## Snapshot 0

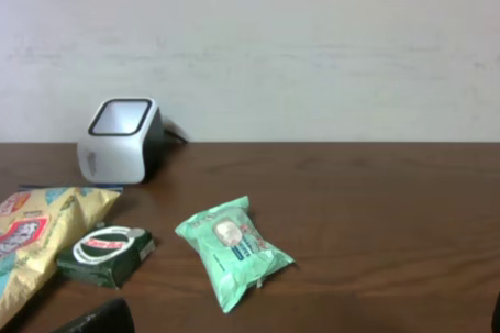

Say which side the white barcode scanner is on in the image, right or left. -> left
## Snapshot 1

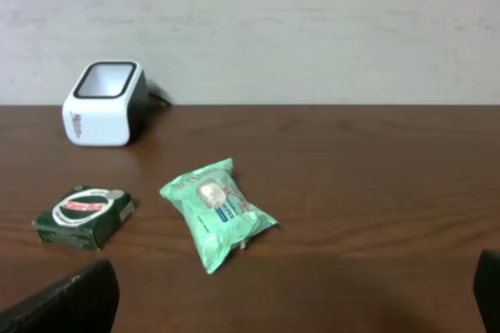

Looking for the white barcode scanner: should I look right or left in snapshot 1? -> left
